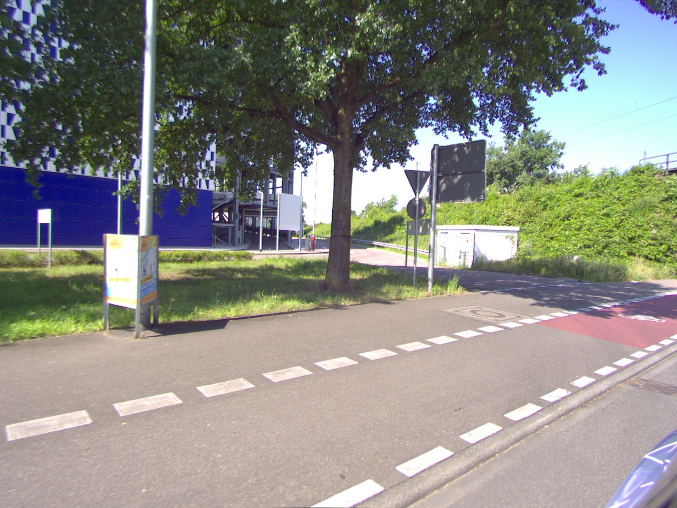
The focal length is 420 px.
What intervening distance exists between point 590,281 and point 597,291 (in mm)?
3648

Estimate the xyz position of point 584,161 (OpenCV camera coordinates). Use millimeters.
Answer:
(31422, -11340, 55083)

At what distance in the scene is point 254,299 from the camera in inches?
373

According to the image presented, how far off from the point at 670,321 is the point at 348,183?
7.75 m

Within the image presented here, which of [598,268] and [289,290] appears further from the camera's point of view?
[598,268]

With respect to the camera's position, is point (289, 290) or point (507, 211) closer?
point (289, 290)

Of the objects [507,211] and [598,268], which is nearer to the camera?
[598,268]

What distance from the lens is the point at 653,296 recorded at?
13244 mm

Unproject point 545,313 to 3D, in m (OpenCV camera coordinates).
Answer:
(4.29, 1.19, 8.93)

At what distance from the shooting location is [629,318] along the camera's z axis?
30.0 feet

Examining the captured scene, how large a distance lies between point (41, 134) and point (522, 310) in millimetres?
10592

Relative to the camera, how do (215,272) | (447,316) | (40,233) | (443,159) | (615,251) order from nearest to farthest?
1. (447,316)
2. (443,159)
3. (215,272)
4. (615,251)
5. (40,233)

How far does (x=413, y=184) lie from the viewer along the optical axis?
38.9 ft

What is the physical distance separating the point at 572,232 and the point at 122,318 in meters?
27.3

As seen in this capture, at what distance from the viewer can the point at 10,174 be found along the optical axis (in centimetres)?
2457

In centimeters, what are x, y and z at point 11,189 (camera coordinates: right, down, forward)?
(-1986, -378, 2461)

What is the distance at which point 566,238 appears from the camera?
2648 cm

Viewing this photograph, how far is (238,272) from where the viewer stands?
15.9 m

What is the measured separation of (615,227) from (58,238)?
112 ft

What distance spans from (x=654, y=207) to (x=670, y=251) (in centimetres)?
372

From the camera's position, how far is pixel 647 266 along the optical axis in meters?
19.9

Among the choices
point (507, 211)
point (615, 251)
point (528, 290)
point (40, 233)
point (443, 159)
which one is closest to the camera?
point (443, 159)

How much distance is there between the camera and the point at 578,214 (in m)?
28.6
